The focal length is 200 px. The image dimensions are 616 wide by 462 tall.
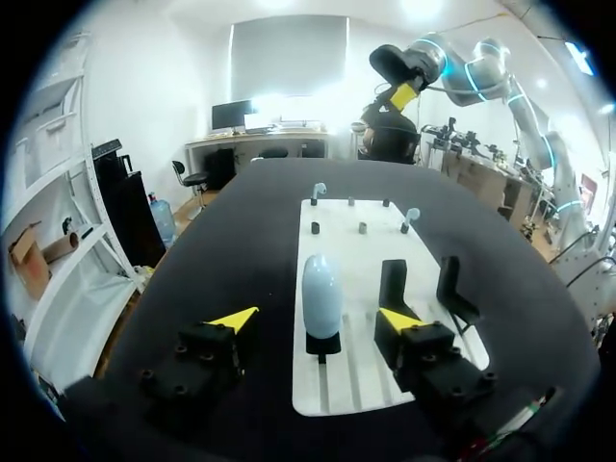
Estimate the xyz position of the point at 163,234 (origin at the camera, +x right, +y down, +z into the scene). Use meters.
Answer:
(-1.237, -0.010, 1.287)

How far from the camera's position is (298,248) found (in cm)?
23.3

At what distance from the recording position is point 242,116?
77.74 inches

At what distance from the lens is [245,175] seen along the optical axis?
0.483 meters

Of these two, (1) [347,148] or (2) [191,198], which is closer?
(2) [191,198]

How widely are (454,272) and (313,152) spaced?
6.947 feet

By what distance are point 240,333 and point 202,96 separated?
2900mm

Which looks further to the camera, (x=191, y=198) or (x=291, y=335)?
(x=191, y=198)

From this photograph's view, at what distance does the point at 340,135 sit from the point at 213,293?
258.4 cm

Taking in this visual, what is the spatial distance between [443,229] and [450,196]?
20.3 centimetres

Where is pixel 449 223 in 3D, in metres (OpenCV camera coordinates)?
(0.227, -0.020, 0.295)

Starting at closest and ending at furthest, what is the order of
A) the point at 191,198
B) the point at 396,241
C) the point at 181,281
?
the point at 181,281 < the point at 396,241 < the point at 191,198

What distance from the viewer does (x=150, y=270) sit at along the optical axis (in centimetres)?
101.2

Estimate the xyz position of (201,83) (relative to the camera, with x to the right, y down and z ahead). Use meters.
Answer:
(-1.467, -1.938, 1.708)

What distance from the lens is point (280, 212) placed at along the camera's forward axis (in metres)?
0.311

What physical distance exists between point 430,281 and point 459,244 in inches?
4.56

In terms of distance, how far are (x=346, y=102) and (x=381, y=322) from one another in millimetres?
2680

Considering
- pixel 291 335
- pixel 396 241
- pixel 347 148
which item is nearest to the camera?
pixel 291 335

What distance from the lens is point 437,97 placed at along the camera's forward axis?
6.509 ft

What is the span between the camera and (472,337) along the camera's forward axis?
0.118 meters

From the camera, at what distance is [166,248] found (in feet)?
4.376

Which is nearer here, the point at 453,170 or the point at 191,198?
the point at 453,170

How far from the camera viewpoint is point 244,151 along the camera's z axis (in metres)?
2.331
